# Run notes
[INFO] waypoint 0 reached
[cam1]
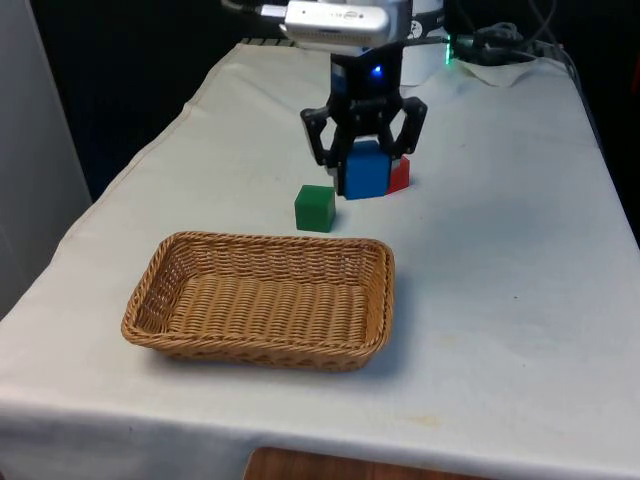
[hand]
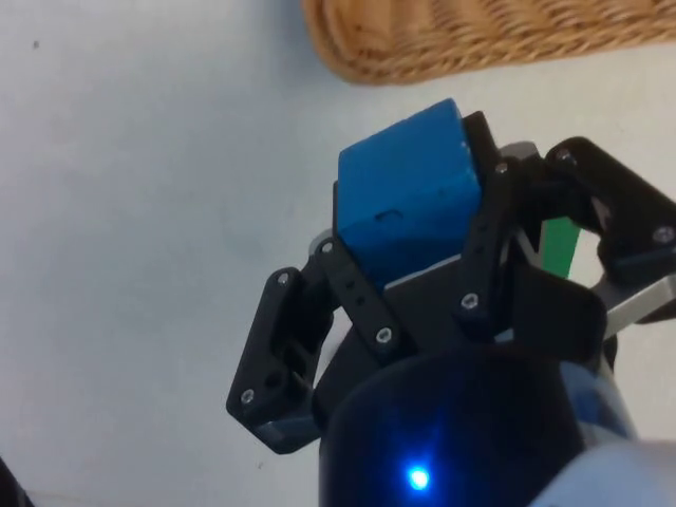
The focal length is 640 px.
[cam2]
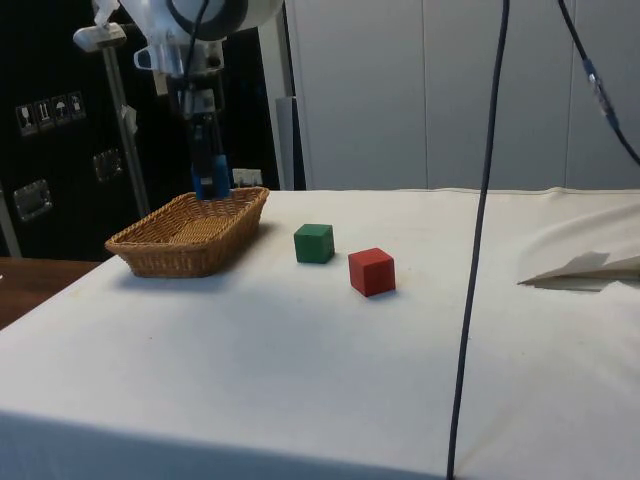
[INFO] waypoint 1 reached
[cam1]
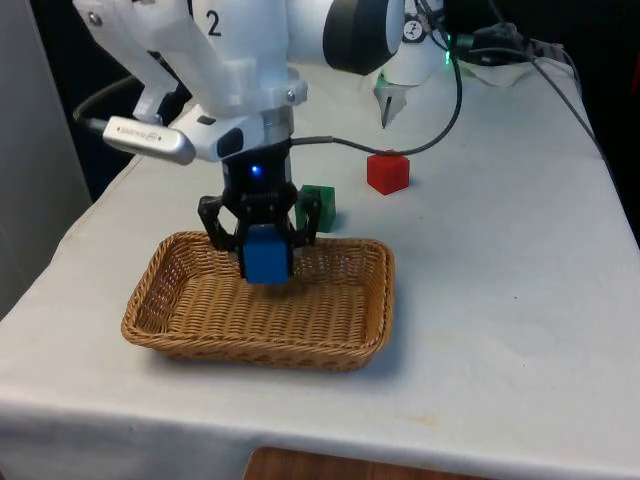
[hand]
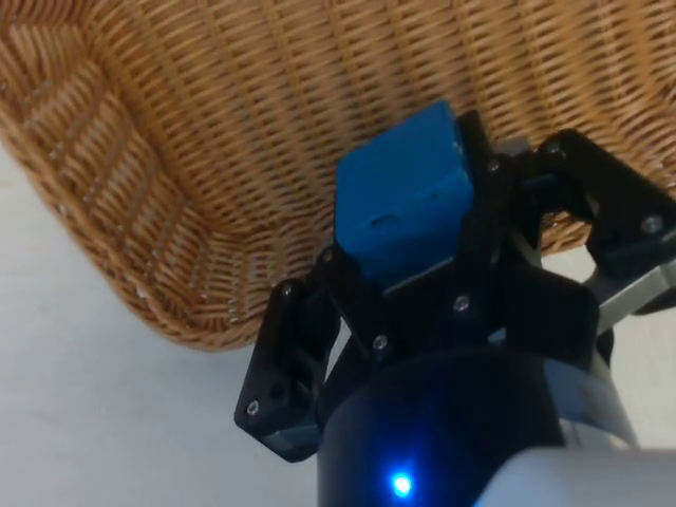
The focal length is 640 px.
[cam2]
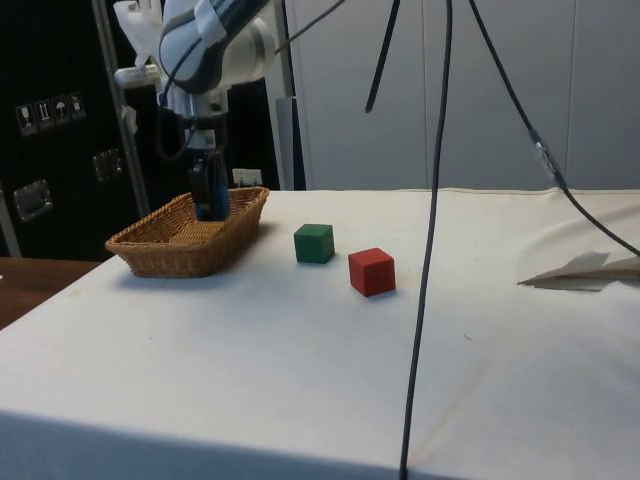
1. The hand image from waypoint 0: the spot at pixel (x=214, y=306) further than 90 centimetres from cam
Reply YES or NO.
NO
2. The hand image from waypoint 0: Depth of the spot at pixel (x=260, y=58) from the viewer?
36 centimetres
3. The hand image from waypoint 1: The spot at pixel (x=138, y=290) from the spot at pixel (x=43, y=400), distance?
20 centimetres
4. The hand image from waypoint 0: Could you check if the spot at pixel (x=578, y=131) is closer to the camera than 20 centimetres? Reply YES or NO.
NO
